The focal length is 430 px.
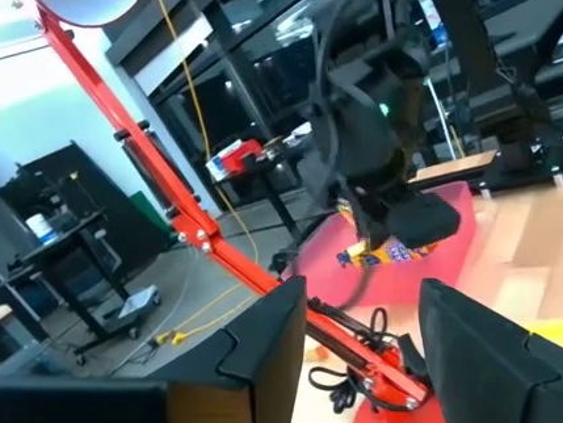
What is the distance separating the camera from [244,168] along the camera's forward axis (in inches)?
120.67

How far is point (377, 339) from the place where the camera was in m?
0.339

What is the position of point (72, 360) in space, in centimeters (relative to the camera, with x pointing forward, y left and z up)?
(350.6, 165.0, -118.9)

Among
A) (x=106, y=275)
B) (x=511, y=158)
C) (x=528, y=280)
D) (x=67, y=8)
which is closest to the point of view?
(x=67, y=8)

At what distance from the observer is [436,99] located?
100.7 centimetres

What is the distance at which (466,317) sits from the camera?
0.078m

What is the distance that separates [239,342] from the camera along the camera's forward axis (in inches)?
2.74

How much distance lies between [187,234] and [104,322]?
383.4 cm

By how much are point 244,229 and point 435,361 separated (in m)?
4.600

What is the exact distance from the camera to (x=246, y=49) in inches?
158.99

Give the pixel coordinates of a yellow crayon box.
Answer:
(390, 251)

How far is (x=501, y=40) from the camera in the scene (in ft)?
2.993

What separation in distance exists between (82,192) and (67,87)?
147.6cm

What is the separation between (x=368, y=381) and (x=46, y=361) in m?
2.878

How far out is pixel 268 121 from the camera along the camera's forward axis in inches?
166.66

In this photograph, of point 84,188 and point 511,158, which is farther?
point 84,188

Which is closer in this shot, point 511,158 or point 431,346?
point 431,346

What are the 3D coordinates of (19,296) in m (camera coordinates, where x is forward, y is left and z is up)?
(3.913, 2.286, -0.746)
